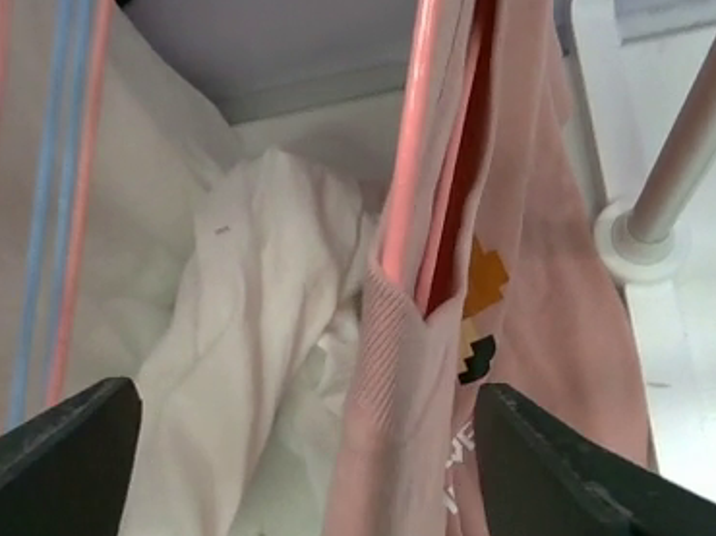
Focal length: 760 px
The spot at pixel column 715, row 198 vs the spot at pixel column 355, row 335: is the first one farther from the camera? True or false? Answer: true
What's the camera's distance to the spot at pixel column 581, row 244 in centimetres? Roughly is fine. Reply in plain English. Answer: About 47 centimeters from the camera.
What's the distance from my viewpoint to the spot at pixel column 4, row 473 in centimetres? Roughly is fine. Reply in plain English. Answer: Estimated at 9 centimeters.
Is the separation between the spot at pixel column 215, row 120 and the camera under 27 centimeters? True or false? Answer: false
